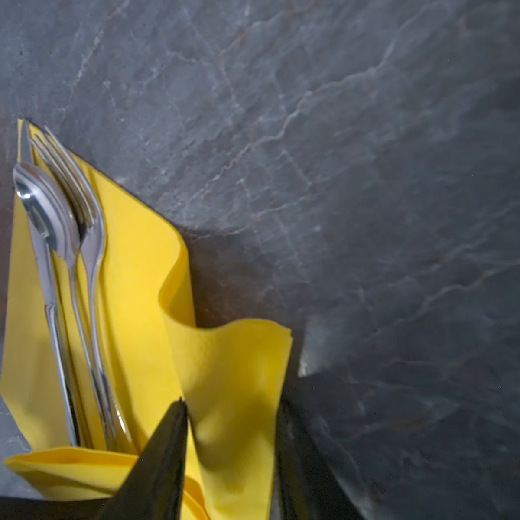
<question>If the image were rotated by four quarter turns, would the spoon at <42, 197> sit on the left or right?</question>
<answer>left</answer>
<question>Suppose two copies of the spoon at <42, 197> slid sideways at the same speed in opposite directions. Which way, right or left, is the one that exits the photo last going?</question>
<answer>right</answer>
